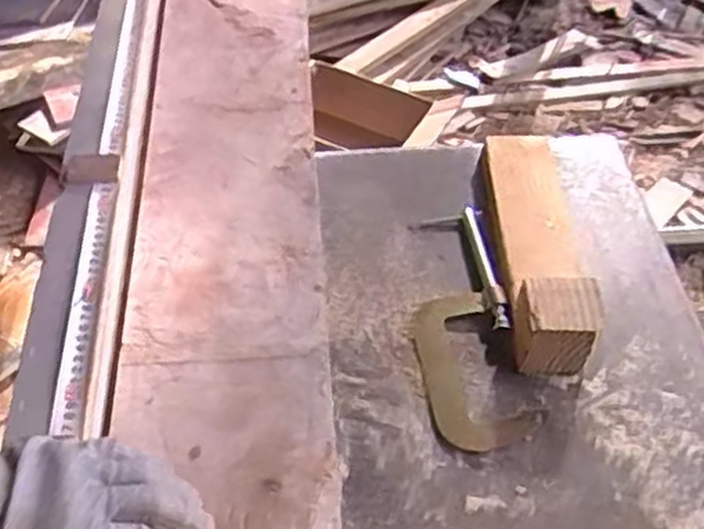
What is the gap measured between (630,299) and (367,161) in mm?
298

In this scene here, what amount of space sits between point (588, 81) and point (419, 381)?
1.487m

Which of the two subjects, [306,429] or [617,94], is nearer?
[306,429]

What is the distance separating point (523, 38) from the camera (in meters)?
2.142

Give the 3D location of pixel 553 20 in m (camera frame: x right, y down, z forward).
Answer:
(0.515, -0.623, 2.119)

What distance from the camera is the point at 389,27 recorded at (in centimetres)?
203.6

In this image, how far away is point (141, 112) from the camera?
2.882 feet

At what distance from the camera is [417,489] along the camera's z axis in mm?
622

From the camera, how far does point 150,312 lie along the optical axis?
707 millimetres

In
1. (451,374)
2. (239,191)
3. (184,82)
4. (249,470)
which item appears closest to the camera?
(249,470)

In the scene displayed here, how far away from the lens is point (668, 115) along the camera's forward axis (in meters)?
1.925

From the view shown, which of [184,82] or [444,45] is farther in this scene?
[444,45]

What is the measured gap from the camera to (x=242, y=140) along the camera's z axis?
0.867 metres

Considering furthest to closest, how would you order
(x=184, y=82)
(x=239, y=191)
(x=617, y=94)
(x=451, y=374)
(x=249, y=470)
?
(x=617, y=94)
(x=184, y=82)
(x=239, y=191)
(x=451, y=374)
(x=249, y=470)

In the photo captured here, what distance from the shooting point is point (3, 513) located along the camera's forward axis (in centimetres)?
49.2

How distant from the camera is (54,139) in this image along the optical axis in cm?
176.2

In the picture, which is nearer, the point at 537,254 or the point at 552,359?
the point at 552,359

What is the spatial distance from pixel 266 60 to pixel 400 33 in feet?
3.798

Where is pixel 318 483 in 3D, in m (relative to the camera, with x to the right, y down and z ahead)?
(-0.025, 0.163, 0.611)

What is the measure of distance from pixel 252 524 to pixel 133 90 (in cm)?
50.8

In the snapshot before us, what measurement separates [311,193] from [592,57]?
1.456 m

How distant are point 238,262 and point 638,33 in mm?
1666

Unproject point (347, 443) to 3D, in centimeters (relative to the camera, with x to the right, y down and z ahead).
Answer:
(-0.3, 14.1, 64.8)
